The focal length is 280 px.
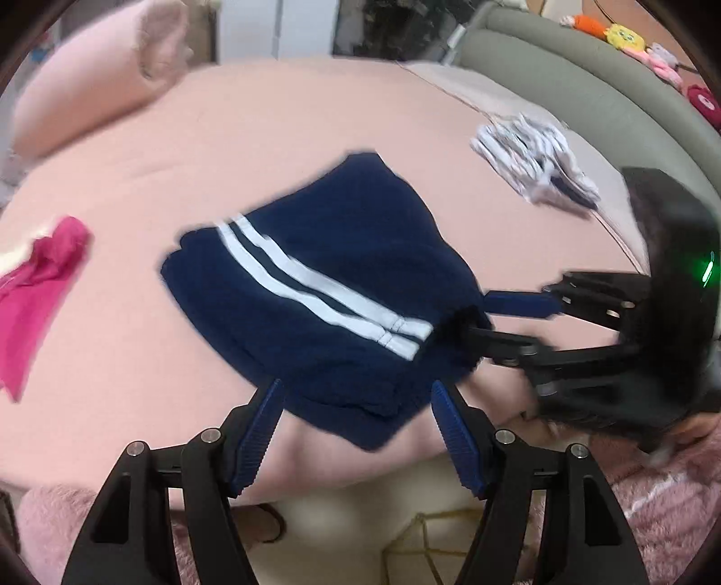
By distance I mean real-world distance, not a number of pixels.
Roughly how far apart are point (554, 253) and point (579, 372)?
0.252 m

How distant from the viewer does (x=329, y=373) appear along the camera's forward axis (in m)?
0.162

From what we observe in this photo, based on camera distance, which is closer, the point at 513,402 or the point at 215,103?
the point at 513,402

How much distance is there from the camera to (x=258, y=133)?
12.90 inches

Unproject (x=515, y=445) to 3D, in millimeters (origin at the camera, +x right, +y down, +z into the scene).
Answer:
(50, 45, 69)

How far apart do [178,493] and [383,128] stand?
50.8 cm

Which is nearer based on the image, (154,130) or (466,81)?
(154,130)

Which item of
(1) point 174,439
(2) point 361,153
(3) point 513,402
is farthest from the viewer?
(2) point 361,153

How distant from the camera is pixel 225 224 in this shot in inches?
8.54

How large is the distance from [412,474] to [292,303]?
5.31 inches

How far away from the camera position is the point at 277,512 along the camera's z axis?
0.390 feet

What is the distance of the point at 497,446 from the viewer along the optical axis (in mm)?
70

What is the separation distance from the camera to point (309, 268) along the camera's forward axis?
19.7cm

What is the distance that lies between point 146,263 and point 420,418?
0.254 metres

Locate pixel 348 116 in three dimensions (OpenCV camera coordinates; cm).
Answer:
(-1.5, -32.1, 39.4)

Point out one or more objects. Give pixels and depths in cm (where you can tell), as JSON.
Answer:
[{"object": "folded navy shorts", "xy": [316, 293], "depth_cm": 18.8}, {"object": "magenta garment", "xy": [32, 288]}, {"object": "white patterned garment", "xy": [536, 167], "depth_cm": 29.8}, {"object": "pink pillow", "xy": [90, 77]}, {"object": "pink bed", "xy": [316, 113], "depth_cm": 38.9}]

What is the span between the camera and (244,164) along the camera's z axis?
279 millimetres

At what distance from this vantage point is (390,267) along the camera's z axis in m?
0.203
